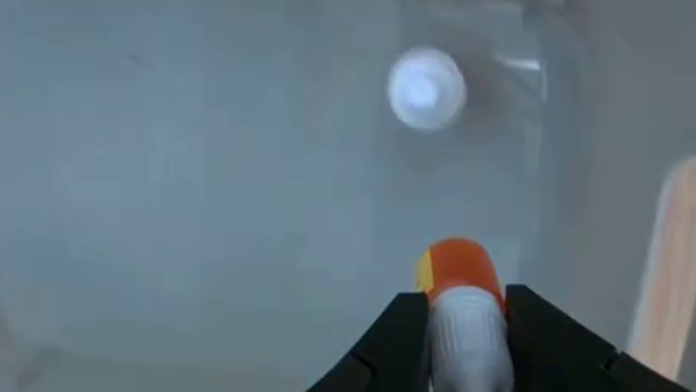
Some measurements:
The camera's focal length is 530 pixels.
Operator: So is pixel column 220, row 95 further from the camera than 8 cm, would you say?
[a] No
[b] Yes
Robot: b
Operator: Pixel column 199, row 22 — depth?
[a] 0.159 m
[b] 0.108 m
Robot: a
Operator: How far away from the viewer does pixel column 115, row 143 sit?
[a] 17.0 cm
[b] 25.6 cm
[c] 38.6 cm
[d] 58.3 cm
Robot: a
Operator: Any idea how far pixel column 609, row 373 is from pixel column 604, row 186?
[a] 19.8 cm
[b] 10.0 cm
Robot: b
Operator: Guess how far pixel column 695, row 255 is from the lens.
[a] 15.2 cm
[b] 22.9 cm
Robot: a
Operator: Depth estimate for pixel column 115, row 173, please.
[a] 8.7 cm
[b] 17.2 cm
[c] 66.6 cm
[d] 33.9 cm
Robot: b
